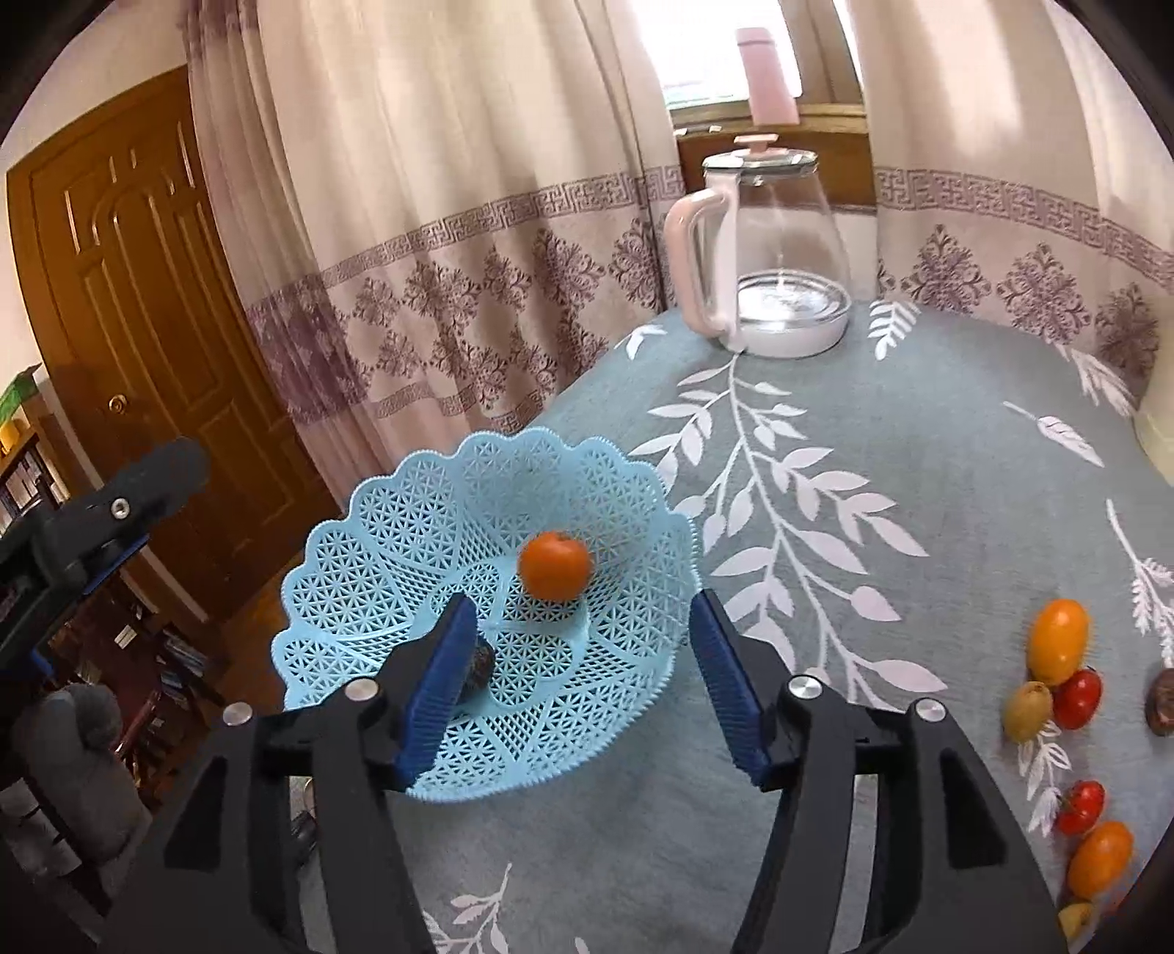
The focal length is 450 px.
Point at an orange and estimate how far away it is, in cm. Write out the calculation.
Pixel: (556, 564)
Endpoints: (519, 554), (588, 581)
Apparent size = √((588 - 519)² + (581 - 554)²) = 74 px
Physical size ≈ 3.9 cm
Distance from the camera = focal length × physical size / apparent size = 450 × 3.9 / 74 = 23.7 cm
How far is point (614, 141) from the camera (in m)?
0.48
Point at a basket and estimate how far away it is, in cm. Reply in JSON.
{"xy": [430, 531], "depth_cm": 27.7}
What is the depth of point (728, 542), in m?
0.25
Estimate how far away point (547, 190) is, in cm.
56.8
